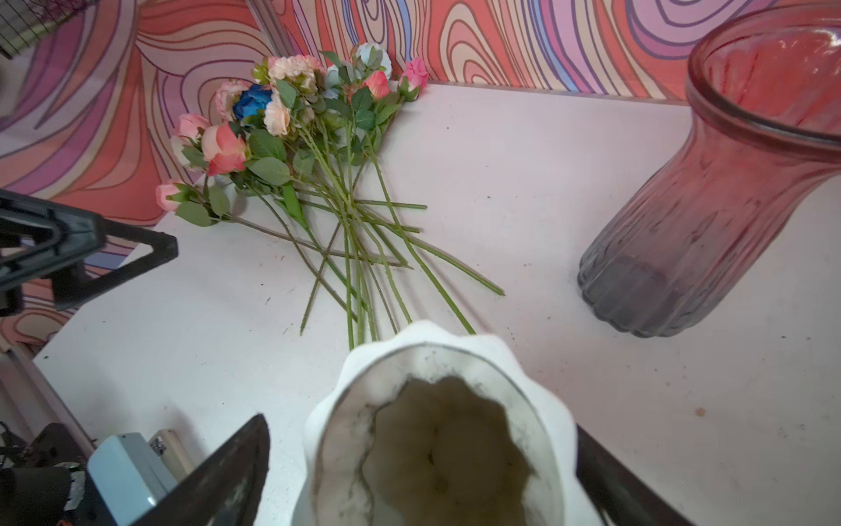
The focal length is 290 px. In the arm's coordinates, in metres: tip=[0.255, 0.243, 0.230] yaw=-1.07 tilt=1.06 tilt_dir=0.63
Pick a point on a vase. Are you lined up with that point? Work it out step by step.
Vase: at (690, 232)
Where the gripper would land if lowered vertically: (454, 453)
Gap right in the picture ≈ 0.172 m
Gap up in the picture ≈ 0.106 m
Picture right, in the arm's axes = (cos(yaw), sin(yaw)) = (cos(-1.07), sin(-1.07)) = (0.480, -0.877)
Picture up, in the arm's axes = (-sin(yaw), cos(yaw)) = (0.877, 0.480)
Move = gap right * picture right + gap up * picture up = 0.172 * (0.480, -0.877) + 0.106 * (0.877, 0.480) = (0.176, -0.100) m
Goal = tip + move = (0.255, 0.243) + (0.176, -0.100) = (0.431, 0.143) m
Distance to move = sqrt(0.176^2 + (-0.100)^2) = 0.202 m
Lined up (within 0.02 m)? 0.202 >= 0.02, so no
